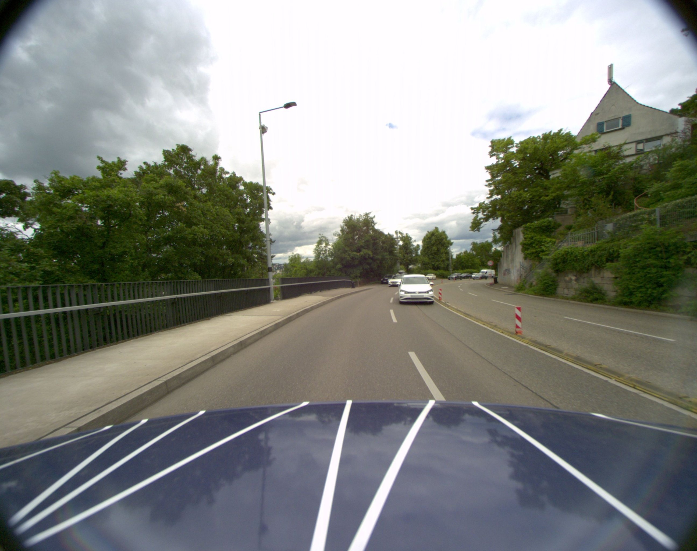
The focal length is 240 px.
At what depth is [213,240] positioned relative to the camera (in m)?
11.8

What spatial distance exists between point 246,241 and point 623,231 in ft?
59.6

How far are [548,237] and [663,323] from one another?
13661 mm

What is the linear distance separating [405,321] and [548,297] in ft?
36.2

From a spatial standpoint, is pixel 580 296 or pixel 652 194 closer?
pixel 580 296

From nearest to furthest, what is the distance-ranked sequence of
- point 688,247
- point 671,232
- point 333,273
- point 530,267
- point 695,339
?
point 695,339 < point 688,247 < point 671,232 < point 530,267 < point 333,273

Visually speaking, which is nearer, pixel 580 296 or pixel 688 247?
pixel 688 247

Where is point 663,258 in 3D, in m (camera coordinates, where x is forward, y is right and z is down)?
(8.27, 10.60, -0.65)

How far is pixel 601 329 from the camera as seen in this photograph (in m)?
7.29

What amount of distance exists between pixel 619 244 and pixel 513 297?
742 cm

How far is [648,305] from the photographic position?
889 cm

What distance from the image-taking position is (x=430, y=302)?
13.9 m

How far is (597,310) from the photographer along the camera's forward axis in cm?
1071

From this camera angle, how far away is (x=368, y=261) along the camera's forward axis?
34454 mm

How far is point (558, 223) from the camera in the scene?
1935cm

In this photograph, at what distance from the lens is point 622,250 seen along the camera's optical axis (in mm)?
9707

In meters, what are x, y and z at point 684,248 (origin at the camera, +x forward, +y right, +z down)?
(7.77, 10.61, -0.95)

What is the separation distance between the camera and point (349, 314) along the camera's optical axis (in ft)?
34.9

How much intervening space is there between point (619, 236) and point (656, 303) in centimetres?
304

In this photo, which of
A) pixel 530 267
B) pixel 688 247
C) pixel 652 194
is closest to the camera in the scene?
pixel 688 247

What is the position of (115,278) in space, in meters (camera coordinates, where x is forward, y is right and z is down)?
(8.45, -8.09, 0.01)

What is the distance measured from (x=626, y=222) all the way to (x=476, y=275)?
65036mm

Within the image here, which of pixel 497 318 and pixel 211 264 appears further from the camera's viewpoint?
pixel 211 264
